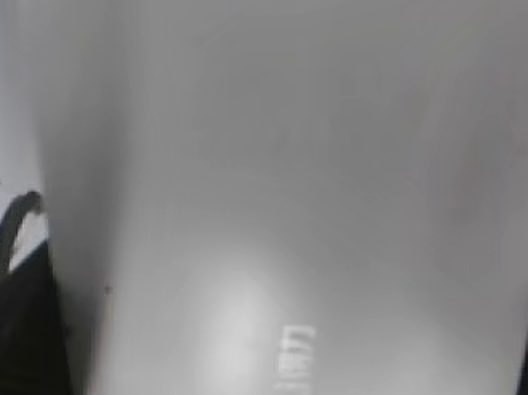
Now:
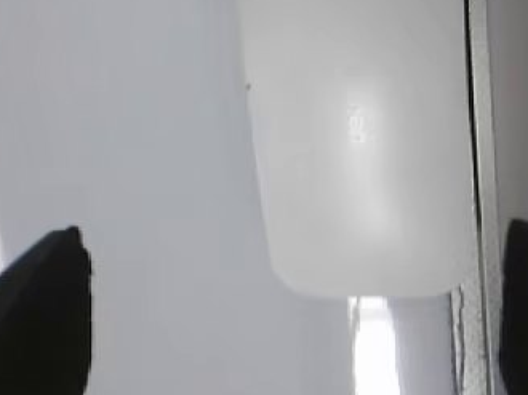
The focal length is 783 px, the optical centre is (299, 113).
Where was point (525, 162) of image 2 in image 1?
out of view
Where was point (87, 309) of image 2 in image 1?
on the gripper
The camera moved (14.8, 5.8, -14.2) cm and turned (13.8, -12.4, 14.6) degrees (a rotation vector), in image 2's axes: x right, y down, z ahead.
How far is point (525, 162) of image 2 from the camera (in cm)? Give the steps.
Same point in image 1: out of view, so can't triangulate
Depth by eye ~ 27.3 cm
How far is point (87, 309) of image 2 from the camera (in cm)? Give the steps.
Same point in image 1: it moves with the camera, so can't triangulate
Depth by eye ~ 11.8 cm
